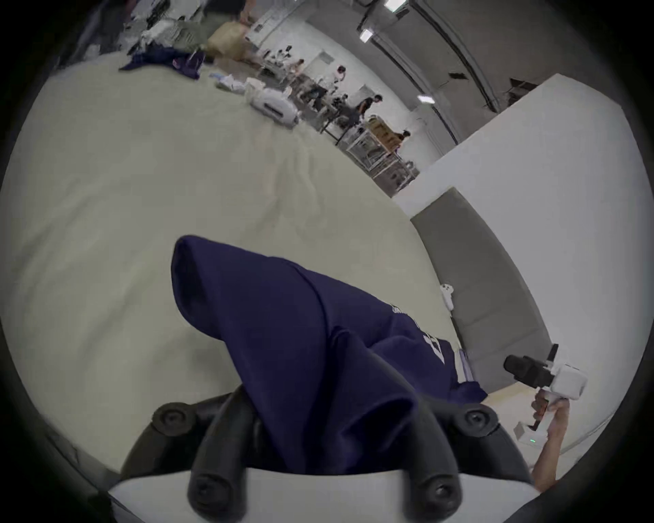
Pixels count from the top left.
Input: What's the distance to the spot at (x=165, y=310) from the camera position? No need to be exact.
Output: 13 centimeters.
Input: Along the camera's depth axis, how much farther is the spot at (x=358, y=179) than the spot at (x=176, y=224)? No need to be exact.
Output: 67 centimeters.
Input: Could you estimate how far the spot at (x=468, y=298) is from the camera? No need to be exact.
Output: 71 centimeters.
Input: Would you say the spot at (x=245, y=230) or the spot at (x=370, y=289) is farther from the camera?
Output: The spot at (x=370, y=289).
Input: Distance from the spot at (x=245, y=230) to the spot at (x=370, y=289)? No need to be exact.
Output: 26 centimeters.
Input: What's the camera depth reading for the spot at (x=279, y=204)? No need to be exact.
Output: 33 centimeters.
